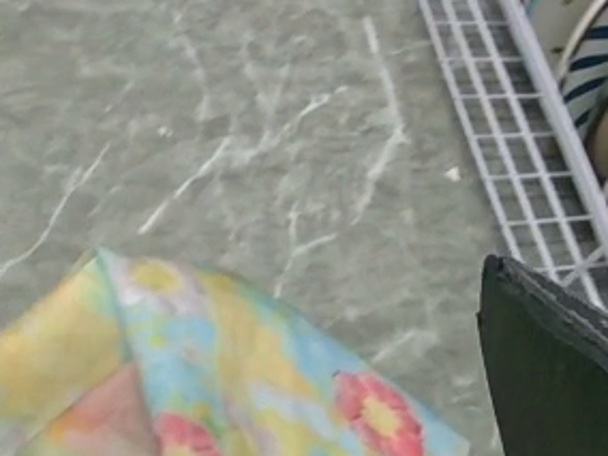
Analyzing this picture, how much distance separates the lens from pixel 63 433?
33.3 cm

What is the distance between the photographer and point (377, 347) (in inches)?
17.76

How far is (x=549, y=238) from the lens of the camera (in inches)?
20.38

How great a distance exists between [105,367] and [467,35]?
1.174ft

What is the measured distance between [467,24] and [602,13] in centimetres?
15.9

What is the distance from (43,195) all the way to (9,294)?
5.8 centimetres

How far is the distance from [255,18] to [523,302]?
0.440m

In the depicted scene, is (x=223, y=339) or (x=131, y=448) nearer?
(x=131, y=448)

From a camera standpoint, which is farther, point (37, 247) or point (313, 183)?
point (313, 183)

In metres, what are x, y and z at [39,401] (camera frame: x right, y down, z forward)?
(-0.108, 0.071, 0.344)

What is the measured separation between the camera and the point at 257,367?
367 mm

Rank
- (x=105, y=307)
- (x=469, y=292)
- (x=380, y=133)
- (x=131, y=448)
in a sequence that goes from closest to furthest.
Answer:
(x=131, y=448), (x=105, y=307), (x=469, y=292), (x=380, y=133)

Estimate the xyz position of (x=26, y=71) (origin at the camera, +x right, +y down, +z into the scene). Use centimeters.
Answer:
(-15.8, -8.9, 46.8)

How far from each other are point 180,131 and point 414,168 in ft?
0.471

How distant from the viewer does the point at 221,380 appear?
1.133 feet

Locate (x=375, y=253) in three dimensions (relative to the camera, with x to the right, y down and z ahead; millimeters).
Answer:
(40, 14, 478)

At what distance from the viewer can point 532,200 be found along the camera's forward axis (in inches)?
20.81

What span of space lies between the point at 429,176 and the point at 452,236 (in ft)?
0.135

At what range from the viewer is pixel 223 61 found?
511 millimetres

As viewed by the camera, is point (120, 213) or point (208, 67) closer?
point (120, 213)

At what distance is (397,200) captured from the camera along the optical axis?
1.640ft

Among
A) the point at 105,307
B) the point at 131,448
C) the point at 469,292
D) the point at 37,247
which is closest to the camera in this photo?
the point at 131,448

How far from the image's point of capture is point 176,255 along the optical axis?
44.2 centimetres
